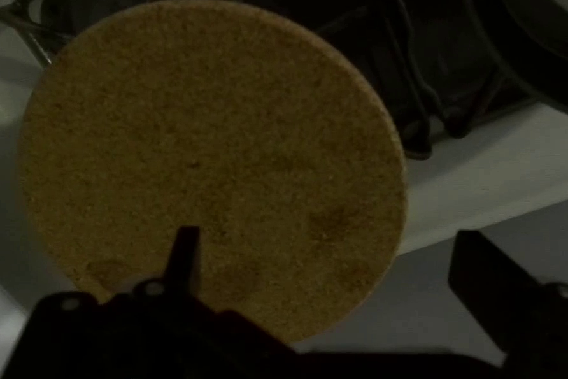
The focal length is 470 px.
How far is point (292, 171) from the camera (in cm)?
20.5
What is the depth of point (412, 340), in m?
0.35
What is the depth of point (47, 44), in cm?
31.0
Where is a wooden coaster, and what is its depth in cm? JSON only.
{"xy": [207, 123], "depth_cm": 20.0}
